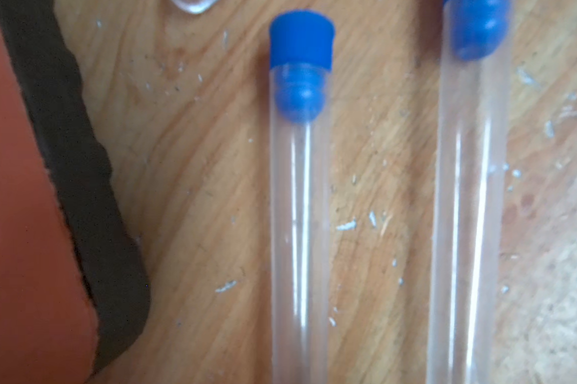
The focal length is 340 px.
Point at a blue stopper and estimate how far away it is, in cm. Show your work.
Location: (300, 31)
Endpoints: (270, 66), (331, 66)
Size in the image = 331 - 270 = 61 px
Actual size ~ 1.5 cm
Depth = focal length * actual size / size in the image = 340 * 1.5 / 61 = 8.4 cm
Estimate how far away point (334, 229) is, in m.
0.10
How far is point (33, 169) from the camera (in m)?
0.07
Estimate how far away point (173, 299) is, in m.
0.10
